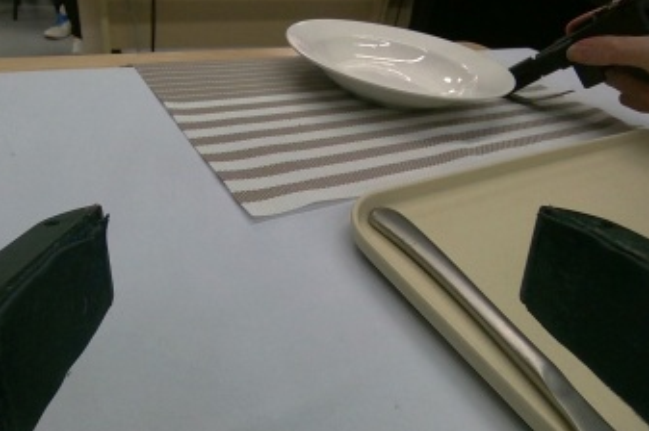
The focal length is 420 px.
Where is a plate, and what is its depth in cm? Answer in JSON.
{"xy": [409, 70], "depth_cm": 44.4}
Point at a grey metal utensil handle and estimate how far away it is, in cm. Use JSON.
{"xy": [391, 224], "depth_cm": 22.0}
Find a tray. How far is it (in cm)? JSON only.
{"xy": [609, 177], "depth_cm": 31.2}
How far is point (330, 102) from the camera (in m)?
0.365
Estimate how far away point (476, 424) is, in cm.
14.6
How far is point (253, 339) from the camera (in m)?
0.164
